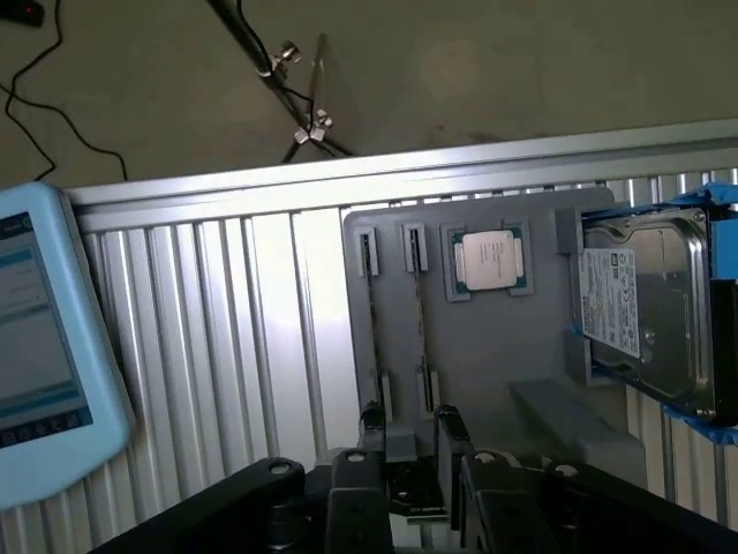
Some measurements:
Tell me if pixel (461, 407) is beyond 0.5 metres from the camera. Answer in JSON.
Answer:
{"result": false}
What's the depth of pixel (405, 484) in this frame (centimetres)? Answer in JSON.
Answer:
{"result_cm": 30.3}
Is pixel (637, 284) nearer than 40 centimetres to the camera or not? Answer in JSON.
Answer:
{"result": true}
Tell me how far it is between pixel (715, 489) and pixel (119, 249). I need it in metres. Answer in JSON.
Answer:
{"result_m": 0.513}
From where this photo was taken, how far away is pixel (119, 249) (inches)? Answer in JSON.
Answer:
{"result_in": 14.1}
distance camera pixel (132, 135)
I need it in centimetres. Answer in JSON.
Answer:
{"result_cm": 120.6}
